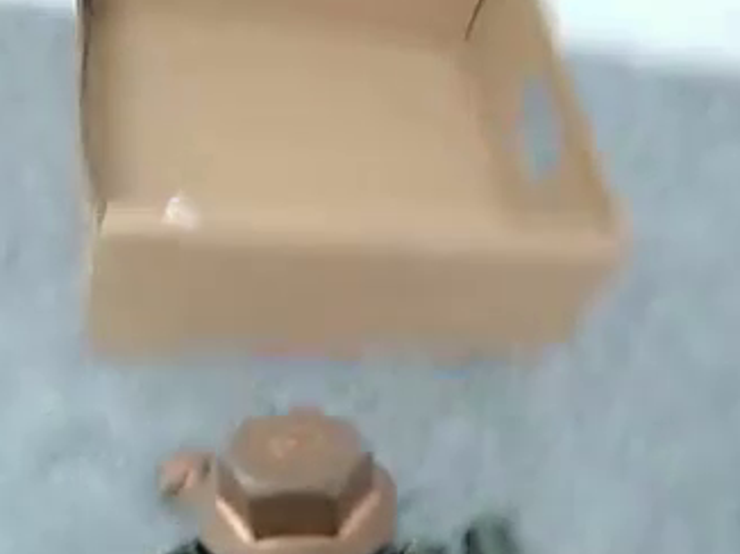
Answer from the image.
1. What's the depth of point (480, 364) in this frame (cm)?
Its depth is about 41.2 centimeters.
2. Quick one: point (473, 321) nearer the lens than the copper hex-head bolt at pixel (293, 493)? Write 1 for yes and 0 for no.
0
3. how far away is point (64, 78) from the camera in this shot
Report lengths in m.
I'd say 0.443 meters.
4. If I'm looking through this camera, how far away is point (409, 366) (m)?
0.401 meters or so.
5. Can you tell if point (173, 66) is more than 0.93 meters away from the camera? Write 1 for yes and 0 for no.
0
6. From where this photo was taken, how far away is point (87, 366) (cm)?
It's about 36.0 centimeters away.
